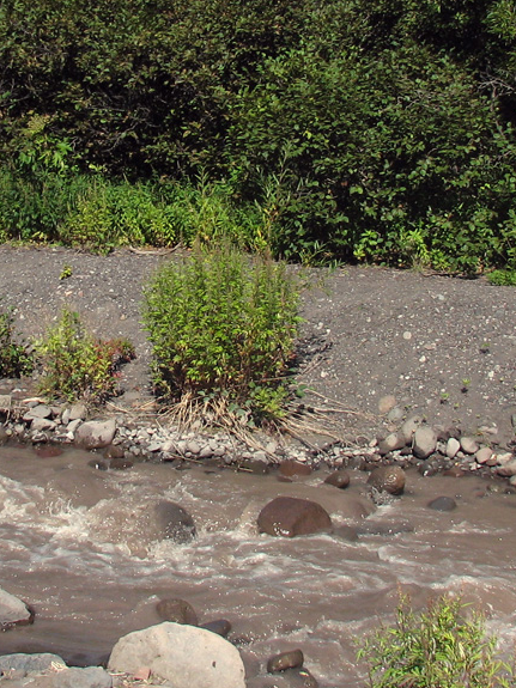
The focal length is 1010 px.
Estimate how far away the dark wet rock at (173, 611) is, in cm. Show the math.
Opposite edges: (154, 609), (197, 615)
Real size ≈ 27.4 cm
Size in pixels = sqrt((197 - 154)^2 + (615 - 609)^2) = 43 px
Distance from the camera = focal length * real size / size in pixels = 1010 * 27.4 / 43 = 643.6 cm
